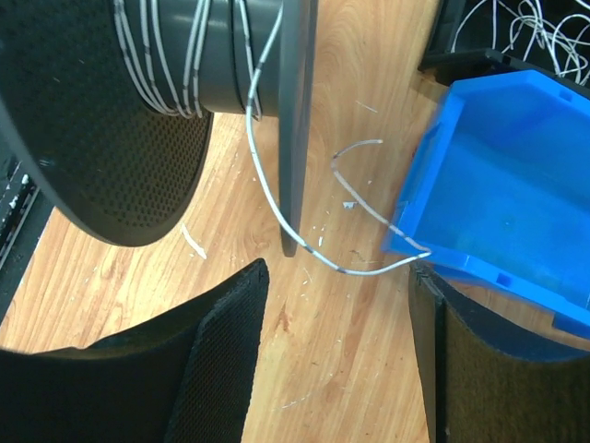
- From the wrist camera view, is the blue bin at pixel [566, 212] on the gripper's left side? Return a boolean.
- False
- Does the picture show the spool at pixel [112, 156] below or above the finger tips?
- Above
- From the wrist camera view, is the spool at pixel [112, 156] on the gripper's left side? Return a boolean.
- True
